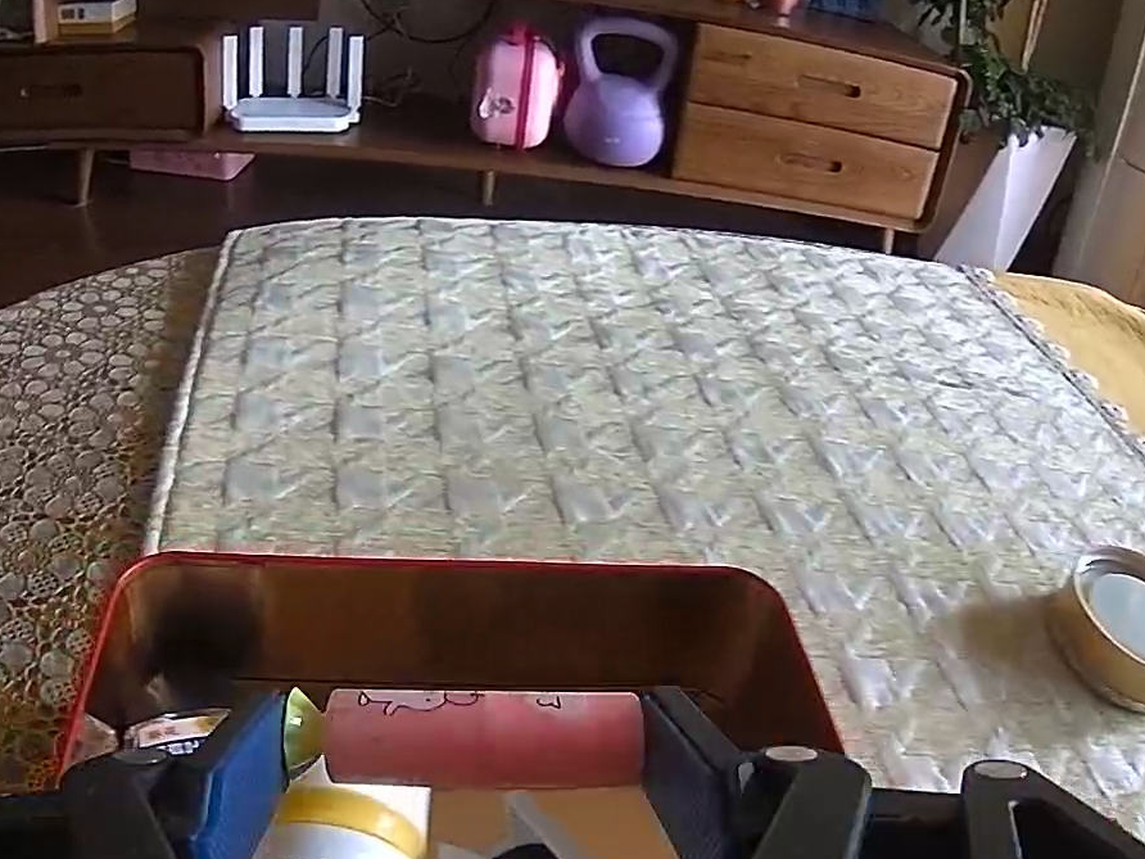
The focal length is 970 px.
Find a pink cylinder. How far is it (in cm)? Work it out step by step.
Position in the image: (435, 737)
Edge pixels: (323, 737), (642, 741)
Size in pixels = √((642 - 323)² + (741 - 737)²) = 319 px
True size ≈ 4.7 cm
Distance from the camera = focal length × true size / size in pixels = 970 × 4.7 / 319 = 14.3 cm
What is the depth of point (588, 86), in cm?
155.8
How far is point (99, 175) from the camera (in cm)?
178.7
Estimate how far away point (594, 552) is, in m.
0.353
